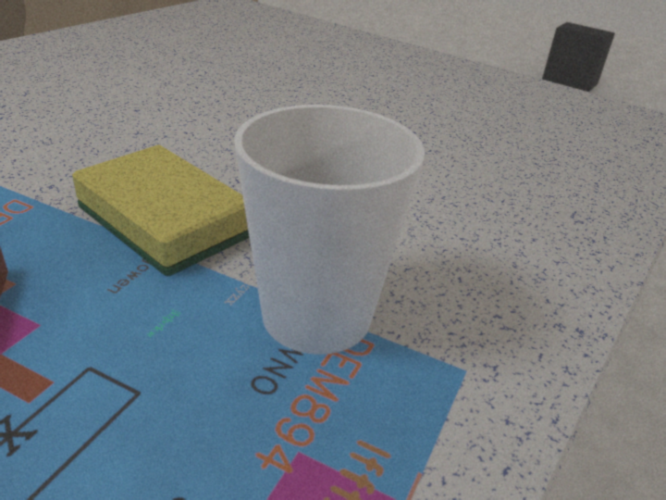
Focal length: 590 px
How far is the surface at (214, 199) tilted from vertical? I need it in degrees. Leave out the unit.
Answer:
90
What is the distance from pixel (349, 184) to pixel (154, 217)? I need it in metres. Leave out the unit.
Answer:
0.113
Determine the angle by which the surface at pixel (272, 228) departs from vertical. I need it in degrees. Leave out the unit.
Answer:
7
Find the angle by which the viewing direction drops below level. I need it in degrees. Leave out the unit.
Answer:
36
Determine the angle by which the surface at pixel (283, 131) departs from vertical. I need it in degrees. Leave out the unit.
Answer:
7
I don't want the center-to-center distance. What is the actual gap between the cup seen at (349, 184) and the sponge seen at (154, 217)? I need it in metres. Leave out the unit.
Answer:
0.045
